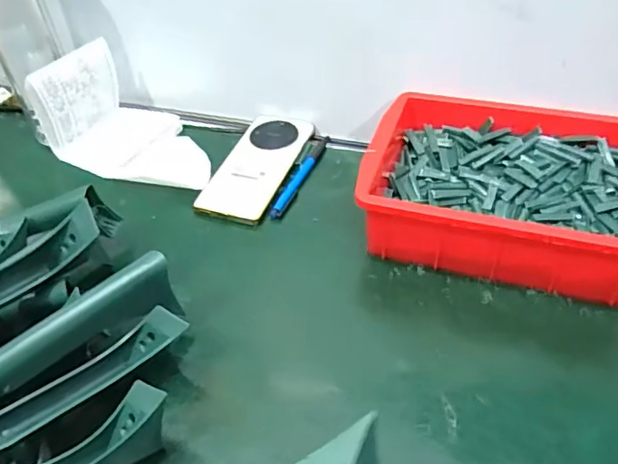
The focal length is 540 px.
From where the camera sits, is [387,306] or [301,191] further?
[301,191]

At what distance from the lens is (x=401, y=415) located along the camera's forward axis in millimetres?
386

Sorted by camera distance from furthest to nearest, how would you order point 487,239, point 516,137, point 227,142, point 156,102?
1. point 156,102
2. point 227,142
3. point 516,137
4. point 487,239

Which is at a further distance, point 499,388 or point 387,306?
point 387,306

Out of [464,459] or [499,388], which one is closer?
[464,459]

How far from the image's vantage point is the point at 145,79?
2.247ft

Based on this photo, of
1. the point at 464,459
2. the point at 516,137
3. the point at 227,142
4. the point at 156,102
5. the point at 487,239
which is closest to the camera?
the point at 464,459

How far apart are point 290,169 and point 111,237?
19.5cm

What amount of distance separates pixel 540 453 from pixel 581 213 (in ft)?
0.738

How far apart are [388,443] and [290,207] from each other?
10.14 inches

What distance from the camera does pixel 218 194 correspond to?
1.841 feet

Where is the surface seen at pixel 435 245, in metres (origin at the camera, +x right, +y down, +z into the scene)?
(0.106, 0.011, 0.457)

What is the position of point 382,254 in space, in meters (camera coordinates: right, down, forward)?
(0.066, 0.020, 0.489)

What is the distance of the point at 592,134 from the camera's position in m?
0.516

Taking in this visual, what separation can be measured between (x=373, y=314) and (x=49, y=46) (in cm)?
46.4

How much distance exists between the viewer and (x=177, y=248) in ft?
1.696

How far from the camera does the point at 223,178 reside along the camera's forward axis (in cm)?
57.5

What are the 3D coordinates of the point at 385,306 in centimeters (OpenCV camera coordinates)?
(6.5, 6.3, 46.0)

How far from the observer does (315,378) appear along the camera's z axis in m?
0.415

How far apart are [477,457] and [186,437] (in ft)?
0.657

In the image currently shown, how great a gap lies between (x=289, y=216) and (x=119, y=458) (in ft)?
0.900

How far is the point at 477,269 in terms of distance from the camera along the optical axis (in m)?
0.463

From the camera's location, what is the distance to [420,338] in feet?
1.419
